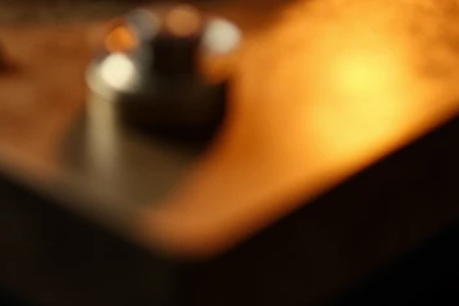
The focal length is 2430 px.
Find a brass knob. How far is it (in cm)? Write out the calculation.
Location: (166, 69)
Endpoints: (87, 82), (233, 59)
Size in pixels = √((233 - 87)² + (82 - 59)²) = 148 px
True size ≈ 4.5 cm
Depth = focal length × true size / size in pixels = 2430 × 4.5 / 148 = 73.9 cm
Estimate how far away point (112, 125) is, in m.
0.754
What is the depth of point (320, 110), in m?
0.763
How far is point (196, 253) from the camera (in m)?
0.707
